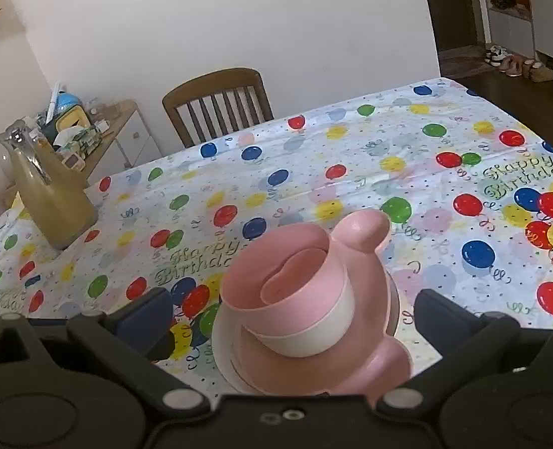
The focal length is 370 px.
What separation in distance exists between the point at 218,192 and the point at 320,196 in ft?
0.710

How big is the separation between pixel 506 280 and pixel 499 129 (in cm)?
34.1

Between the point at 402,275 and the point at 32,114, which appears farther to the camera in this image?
the point at 32,114

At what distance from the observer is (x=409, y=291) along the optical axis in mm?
401

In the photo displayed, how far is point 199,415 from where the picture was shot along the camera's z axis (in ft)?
0.180

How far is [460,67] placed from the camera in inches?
99.96

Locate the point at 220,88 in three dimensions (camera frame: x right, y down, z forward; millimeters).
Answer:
(-226, -536, 1403)

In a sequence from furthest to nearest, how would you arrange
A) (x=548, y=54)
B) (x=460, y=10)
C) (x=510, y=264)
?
(x=460, y=10)
(x=548, y=54)
(x=510, y=264)

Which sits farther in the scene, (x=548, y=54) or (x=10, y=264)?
(x=548, y=54)

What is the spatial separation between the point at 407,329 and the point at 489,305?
9.4 centimetres

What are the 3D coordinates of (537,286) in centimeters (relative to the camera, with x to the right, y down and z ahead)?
(28.4, 7.2, 33.4)

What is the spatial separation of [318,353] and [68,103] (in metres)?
1.461

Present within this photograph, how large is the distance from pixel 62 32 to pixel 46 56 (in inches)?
5.42

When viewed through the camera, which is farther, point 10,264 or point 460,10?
point 460,10

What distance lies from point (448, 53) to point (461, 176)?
2932 millimetres

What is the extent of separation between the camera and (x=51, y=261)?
2.329ft

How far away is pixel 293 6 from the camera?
4.196ft

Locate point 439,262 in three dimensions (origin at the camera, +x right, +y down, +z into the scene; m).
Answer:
(0.194, 0.047, 0.415)

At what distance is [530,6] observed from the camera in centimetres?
186.2

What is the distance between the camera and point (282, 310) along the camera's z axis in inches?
11.65

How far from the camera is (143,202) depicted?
0.777 metres

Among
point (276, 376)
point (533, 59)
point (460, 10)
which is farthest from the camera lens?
point (460, 10)

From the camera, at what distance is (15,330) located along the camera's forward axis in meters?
0.070
